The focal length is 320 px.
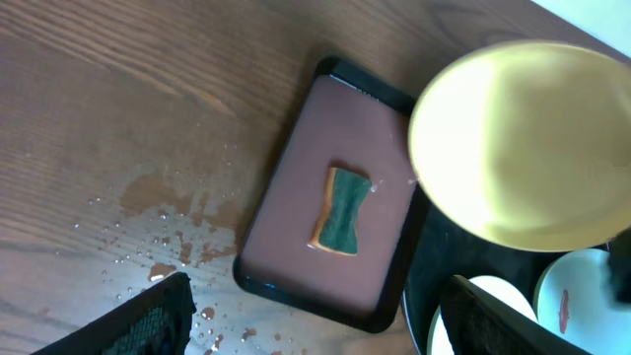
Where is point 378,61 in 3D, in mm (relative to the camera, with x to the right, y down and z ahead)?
(79, -153, 421)

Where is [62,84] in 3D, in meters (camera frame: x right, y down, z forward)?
(-0.255, -0.093, 0.316)

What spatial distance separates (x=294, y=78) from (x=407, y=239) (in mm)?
239

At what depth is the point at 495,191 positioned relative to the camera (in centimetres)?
30.8

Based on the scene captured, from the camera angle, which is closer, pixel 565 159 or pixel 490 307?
pixel 490 307

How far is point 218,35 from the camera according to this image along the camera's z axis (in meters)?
0.36

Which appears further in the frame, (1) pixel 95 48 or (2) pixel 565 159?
(1) pixel 95 48

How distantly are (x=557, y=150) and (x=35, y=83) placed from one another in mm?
490

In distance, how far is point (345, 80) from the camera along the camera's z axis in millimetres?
393

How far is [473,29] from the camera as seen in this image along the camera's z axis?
18.58 inches

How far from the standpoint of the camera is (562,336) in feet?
1.48

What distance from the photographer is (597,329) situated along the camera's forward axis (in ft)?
1.54

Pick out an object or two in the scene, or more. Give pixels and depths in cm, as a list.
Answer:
- brown tray (295, 246): 36.2 cm

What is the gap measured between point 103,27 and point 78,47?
0.108ft

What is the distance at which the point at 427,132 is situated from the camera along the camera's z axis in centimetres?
30.2

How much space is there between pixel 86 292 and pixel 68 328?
0.115 feet

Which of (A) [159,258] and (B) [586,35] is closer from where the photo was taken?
(A) [159,258]

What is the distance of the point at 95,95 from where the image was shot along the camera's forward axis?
0.32m
